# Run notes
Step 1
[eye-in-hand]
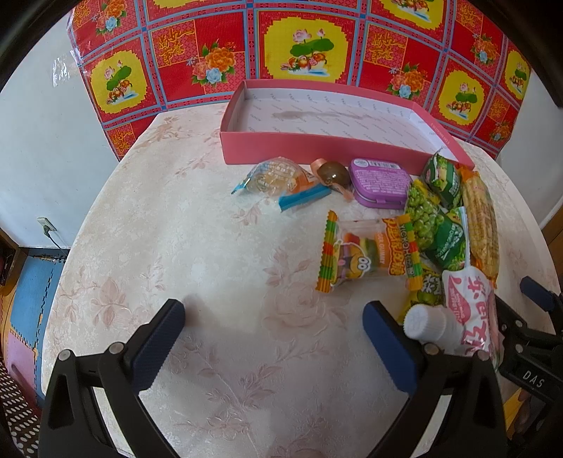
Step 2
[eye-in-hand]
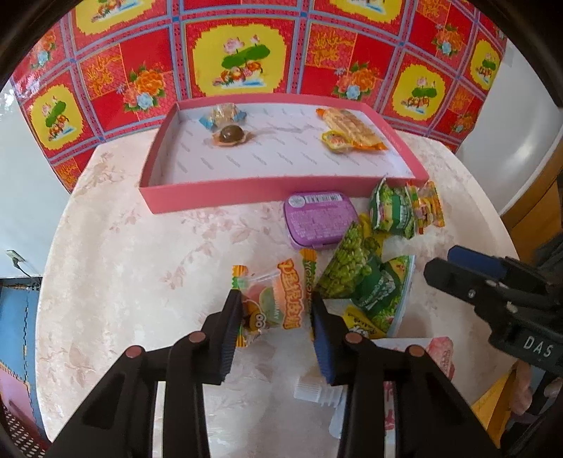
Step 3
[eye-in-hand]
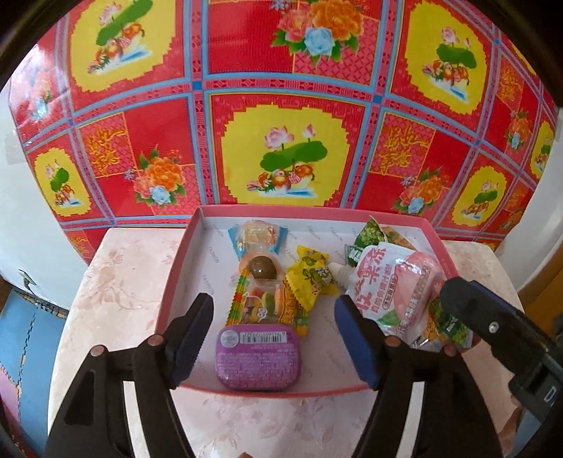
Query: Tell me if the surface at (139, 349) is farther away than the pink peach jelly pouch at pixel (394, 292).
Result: No.
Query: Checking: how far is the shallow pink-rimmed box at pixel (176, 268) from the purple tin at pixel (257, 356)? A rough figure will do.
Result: 97 millimeters.
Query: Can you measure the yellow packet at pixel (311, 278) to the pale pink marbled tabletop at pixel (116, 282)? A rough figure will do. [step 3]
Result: 194 millimeters.
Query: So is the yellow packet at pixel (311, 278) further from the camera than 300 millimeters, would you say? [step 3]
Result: No.
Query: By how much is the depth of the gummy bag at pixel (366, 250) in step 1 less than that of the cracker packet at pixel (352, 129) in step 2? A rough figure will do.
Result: 119 millimeters.
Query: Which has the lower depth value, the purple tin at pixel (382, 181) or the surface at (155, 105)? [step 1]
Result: The purple tin at pixel (382, 181).
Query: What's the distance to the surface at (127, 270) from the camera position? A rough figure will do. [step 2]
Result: 140 millimeters.
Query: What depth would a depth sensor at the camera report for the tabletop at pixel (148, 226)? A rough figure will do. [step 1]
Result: 143 millimeters.
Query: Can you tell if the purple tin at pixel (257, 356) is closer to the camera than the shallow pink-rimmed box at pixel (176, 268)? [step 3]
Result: Yes.
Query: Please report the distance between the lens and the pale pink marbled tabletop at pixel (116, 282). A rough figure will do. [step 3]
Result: 178 millimeters.
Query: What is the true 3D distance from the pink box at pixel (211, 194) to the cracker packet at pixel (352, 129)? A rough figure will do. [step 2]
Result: 190 millimeters.
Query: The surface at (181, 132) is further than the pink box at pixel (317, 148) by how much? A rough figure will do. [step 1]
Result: 55 millimeters.
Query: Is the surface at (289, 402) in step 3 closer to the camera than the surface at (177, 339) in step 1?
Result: No.
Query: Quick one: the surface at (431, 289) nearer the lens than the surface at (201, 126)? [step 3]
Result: Yes.
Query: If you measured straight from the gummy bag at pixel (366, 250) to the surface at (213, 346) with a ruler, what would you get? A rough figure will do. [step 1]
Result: 97 millimeters.
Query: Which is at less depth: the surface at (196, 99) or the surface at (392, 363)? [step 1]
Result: The surface at (392, 363).
